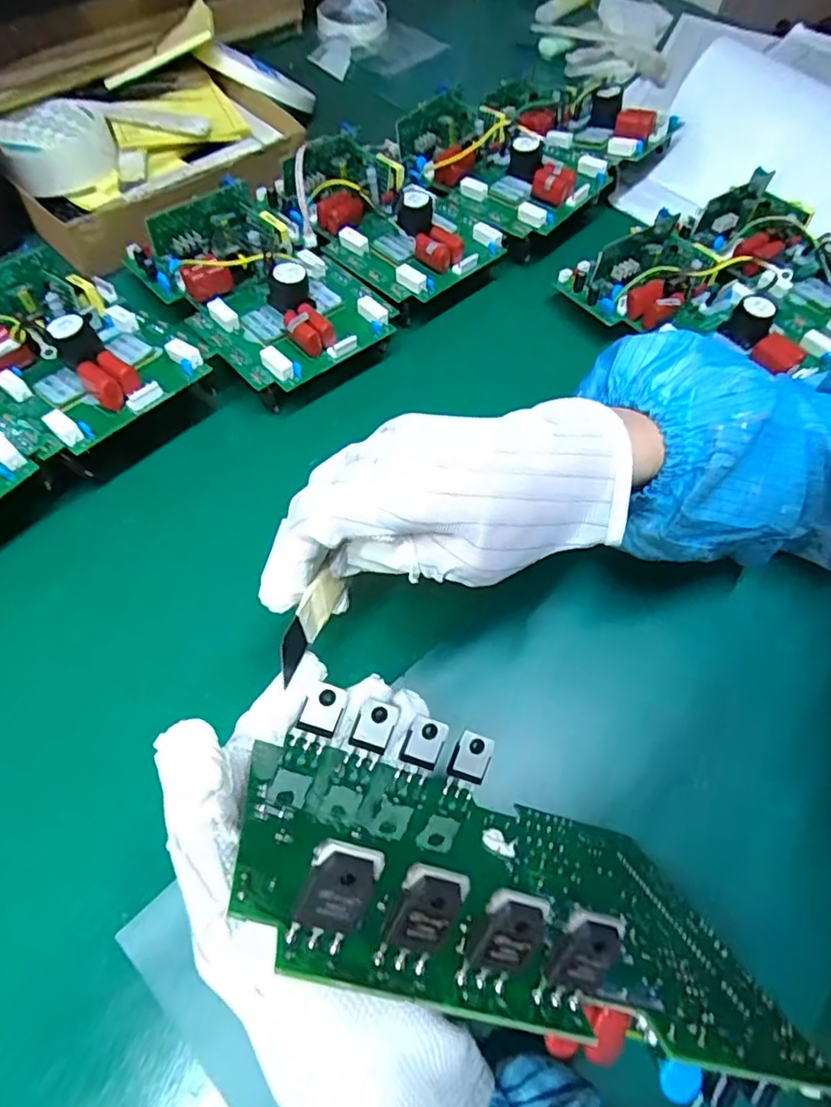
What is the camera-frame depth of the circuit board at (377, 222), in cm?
44.9
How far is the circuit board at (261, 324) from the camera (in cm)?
40.4
